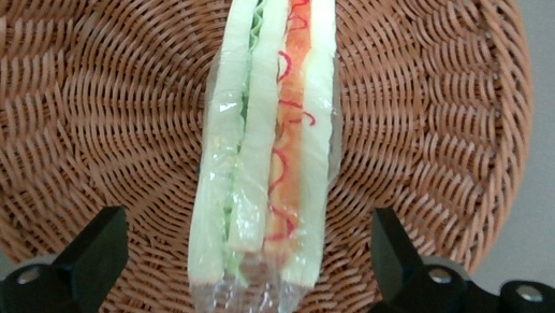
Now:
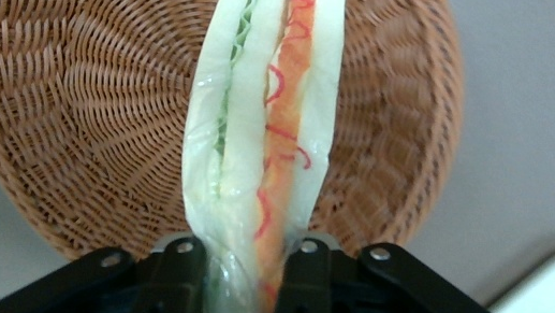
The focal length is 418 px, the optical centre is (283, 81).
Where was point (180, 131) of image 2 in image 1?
[198, 155]
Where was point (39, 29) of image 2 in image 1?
[41, 30]
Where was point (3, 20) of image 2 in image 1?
[2, 18]
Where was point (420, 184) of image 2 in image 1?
[477, 224]
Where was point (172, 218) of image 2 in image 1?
[178, 254]
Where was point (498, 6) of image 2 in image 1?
[548, 35]
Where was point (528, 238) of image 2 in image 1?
out of view
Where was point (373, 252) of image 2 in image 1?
on the gripper
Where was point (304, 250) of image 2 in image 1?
on the gripper
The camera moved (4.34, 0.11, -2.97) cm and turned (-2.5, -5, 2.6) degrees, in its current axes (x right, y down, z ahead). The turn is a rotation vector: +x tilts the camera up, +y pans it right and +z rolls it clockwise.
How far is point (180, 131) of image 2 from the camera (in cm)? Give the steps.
Match in image 1: (198, 155)
Lens distortion: small
With the camera's turn undone = (198, 155) rotated by (2.5, 5, -2.6) degrees = (239, 138)
Parallax in x = 239 - 180 = 59 px
Pixels from centre = 239 - 283 = -44 px
Depth = (focal length · move right - pixels from centre · move ahead) / parallax = (418 · 4.34 - (-44) · (-2.97)) / 59 = (1814.12 - 130.68) / 59 = 1683.44 / 59 = 28.5 cm
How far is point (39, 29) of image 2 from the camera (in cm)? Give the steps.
Match in image 1: (41, 30)
Lens distortion: small
With the camera's turn undone = (41, 30) rotated by (2.5, 5, -2.6) degrees = (84, 24)
Parallax in x = 84 - 39 = 45 px
Pixels from centre = 84 - 283 = -199 px
Depth = (focal length · move right - pixels from centre · move ahead) / parallax = (418 · 4.34 - (-199) · (-2.97)) / 45 = (1814.12 - 591.03) / 45 = 1223.09 / 45 = 27.2 cm
